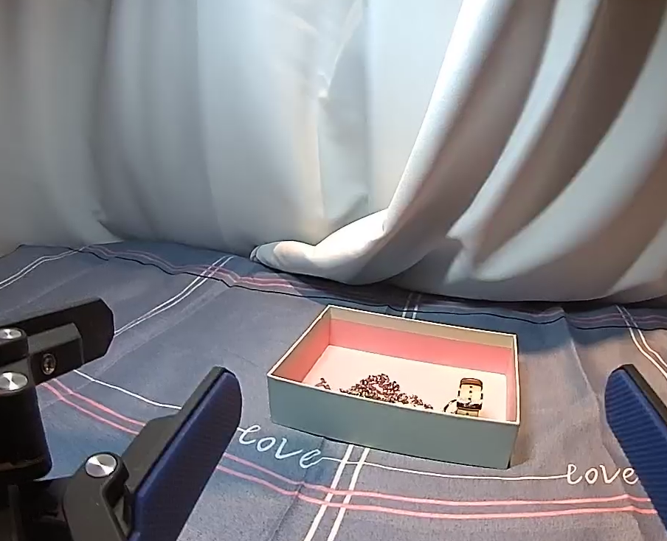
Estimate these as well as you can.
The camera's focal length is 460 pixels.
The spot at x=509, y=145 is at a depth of 44.1 cm.
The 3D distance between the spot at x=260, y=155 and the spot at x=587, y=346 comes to 50.3 cm.
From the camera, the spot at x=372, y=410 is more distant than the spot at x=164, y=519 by 26.3 cm.
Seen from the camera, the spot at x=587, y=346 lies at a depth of 48.1 cm.
